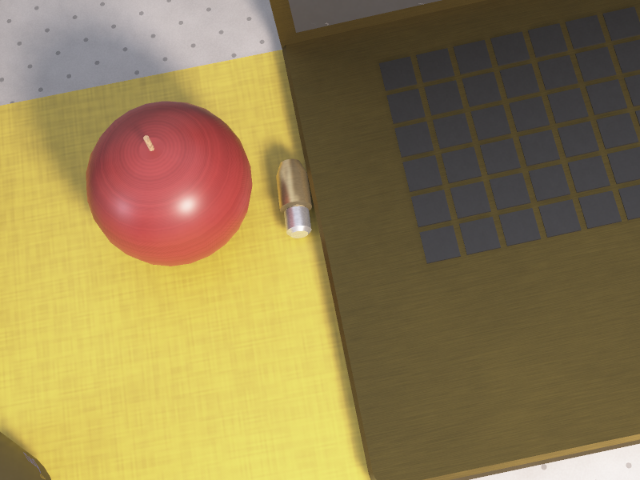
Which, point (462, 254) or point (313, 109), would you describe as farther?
point (313, 109)

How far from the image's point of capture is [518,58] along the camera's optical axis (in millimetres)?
627

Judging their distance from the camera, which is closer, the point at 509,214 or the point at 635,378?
the point at 635,378

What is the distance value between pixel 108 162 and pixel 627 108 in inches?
9.77

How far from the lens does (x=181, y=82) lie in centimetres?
65.9

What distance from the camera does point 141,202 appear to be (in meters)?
0.560

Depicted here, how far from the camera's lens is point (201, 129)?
1.875 feet

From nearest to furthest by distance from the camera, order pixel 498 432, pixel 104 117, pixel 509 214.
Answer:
1. pixel 498 432
2. pixel 509 214
3. pixel 104 117

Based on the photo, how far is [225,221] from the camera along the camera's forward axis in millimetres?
576

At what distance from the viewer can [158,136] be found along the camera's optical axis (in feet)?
1.856

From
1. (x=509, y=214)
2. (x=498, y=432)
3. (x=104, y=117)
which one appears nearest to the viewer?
(x=498, y=432)

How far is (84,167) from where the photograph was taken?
0.646m

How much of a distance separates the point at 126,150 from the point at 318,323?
121mm

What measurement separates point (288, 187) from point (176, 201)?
0.231ft

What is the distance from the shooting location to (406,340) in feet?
1.893

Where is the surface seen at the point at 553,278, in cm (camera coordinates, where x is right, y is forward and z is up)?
(10.7, 58.0, -1.8)

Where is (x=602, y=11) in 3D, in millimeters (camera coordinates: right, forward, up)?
(141, 633, 114)

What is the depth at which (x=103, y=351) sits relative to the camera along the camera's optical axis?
1.984 ft

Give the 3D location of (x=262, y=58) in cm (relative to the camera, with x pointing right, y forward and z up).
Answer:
(-3.0, 65.9, 9.4)

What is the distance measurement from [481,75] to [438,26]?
0.120 ft

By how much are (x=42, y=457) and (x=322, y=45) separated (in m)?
0.245

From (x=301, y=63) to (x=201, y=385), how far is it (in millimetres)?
171
